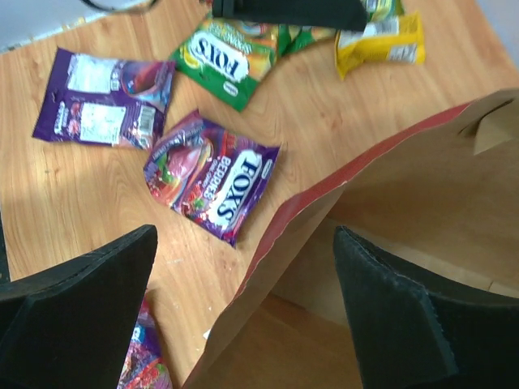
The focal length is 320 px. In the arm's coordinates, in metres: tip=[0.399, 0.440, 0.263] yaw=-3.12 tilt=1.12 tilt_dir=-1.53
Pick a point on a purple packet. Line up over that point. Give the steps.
Purple packet: pixel (105, 101)
Spot straight below the gripper: (262, 259)
Offset right in the image ≈ -0.209 m
Offset up in the image ≈ 0.206 m
Image right, in the arm's axes = (cos(yaw), sin(yaw)) = (cos(-3.12), sin(-3.12)) = (-1.000, -0.022)
Image up, in the arm's axes = (-sin(yaw), cos(yaw)) = (0.022, -1.000)
Move = offset right * image right + offset up * image up = -0.209 * (-1.000, -0.022) + 0.206 * (0.022, -1.000) = (0.214, -0.201) m
Target = tip + move = (0.399, 0.440) + (0.214, -0.201) = (0.613, 0.239) m
Length of the move = sqrt(0.214^2 + (-0.201)^2) = 0.294 m
Lined up to begin with (within 0.02 m)? 0.294 >= 0.02, so no
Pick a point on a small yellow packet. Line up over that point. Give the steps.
Small yellow packet: pixel (393, 38)
Spot straight below the gripper: (262, 259)
Offset right in the image ≈ 0.166 m
Offset up in the image ≈ 0.263 m
Image right, in the arm's axes = (cos(yaw), sin(yaw)) = (cos(-3.12), sin(-3.12)) = (-1.000, -0.022)
Image up, in the arm's axes = (-sin(yaw), cos(yaw)) = (0.022, -1.000)
Move = offset right * image right + offset up * image up = 0.166 * (-1.000, -0.022) + 0.263 * (0.022, -1.000) = (-0.160, -0.267) m
Target = tip + move = (0.399, 0.440) + (-0.160, -0.267) = (0.239, 0.173) m
Length of the move = sqrt((-0.160)^2 + (-0.267)^2) = 0.311 m
Lined up to begin with (within 0.02 m)? 0.311 >= 0.02, so no
